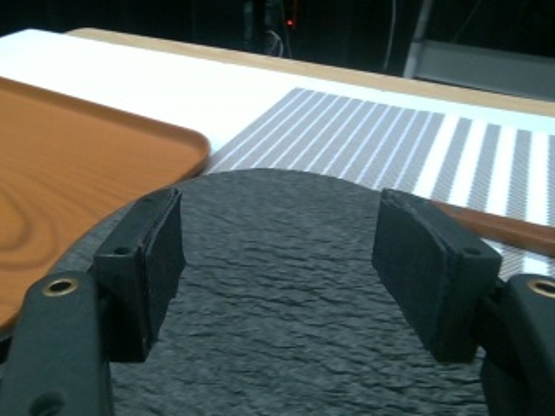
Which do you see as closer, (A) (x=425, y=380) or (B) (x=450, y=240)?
(B) (x=450, y=240)

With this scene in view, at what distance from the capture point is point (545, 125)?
0.337 meters

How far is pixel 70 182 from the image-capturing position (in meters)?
0.268

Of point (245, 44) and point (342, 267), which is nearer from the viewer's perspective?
point (342, 267)

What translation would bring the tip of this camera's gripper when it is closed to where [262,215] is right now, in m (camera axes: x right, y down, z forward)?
(-0.009, -0.002, 0.111)

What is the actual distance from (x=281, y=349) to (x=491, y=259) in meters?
0.111

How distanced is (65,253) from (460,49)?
159.6 centimetres

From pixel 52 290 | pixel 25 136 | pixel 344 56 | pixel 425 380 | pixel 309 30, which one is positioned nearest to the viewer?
pixel 52 290

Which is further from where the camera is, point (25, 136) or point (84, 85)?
point (84, 85)

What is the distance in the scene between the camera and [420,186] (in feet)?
0.889

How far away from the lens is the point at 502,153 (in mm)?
303

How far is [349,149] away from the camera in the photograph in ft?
1.011

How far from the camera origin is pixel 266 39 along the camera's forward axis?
1.843 meters

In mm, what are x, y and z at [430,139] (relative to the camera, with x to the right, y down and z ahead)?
(126, -57, 322)

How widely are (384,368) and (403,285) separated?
82 millimetres

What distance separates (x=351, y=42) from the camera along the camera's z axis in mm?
1602

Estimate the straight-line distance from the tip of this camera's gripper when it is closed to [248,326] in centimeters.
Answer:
7.8

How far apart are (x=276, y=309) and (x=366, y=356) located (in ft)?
0.146

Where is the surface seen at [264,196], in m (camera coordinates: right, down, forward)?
(-0.008, -0.007, 0.233)

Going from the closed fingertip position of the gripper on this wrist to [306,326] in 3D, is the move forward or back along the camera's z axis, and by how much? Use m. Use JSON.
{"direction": "forward", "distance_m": 0.061}

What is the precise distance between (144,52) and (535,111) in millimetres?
469

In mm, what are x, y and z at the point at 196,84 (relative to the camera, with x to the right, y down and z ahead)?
(-91, -139, 416)

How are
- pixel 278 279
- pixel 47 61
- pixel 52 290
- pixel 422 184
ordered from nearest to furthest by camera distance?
pixel 52 290
pixel 278 279
pixel 422 184
pixel 47 61

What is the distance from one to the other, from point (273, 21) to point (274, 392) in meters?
1.930

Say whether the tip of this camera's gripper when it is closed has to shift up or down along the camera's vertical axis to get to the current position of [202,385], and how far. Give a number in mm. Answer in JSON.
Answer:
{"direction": "down", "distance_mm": 66}

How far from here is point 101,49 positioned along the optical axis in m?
0.513

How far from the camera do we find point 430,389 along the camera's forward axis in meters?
0.151
